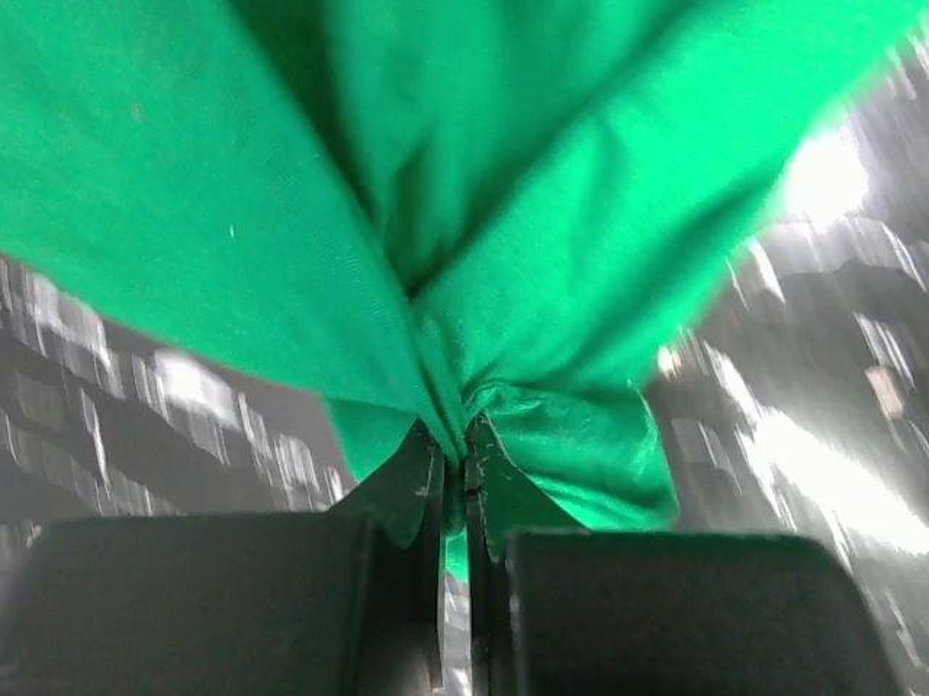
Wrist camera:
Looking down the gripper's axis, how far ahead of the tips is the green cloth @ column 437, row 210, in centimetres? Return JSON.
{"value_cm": 4.1}
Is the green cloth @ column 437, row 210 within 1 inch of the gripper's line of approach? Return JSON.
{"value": false}
